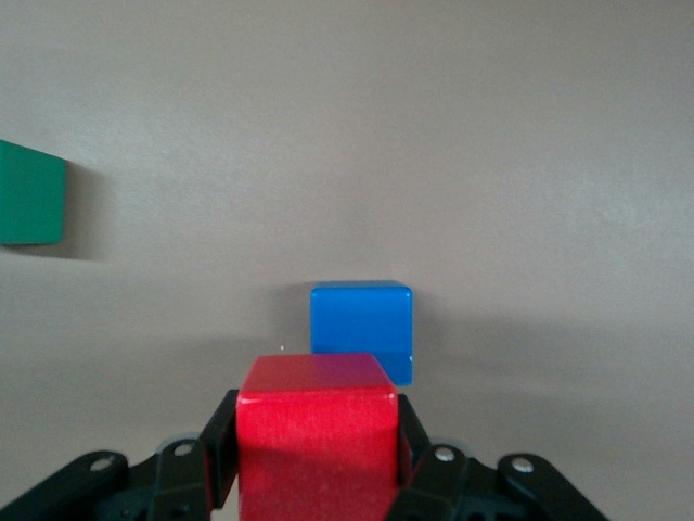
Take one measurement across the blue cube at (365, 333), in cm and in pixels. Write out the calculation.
Actual span ≈ 5.1 cm
Endpoints: (310, 333), (412, 333)
Apparent span = 412 − 310 = 102 px
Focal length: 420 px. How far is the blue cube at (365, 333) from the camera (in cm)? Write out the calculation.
Depth = focal length × actual span ÷ apparent span = 420 × 5.1 ÷ 102 = 21.0 cm
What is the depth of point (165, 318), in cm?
24.8
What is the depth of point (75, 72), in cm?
24.0
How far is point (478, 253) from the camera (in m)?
0.254
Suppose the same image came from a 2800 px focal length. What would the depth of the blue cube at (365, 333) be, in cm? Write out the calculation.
Depth = focal length × actual span ÷ apparent span = 2800 × 5.1 ÷ 102 = 140.0 cm
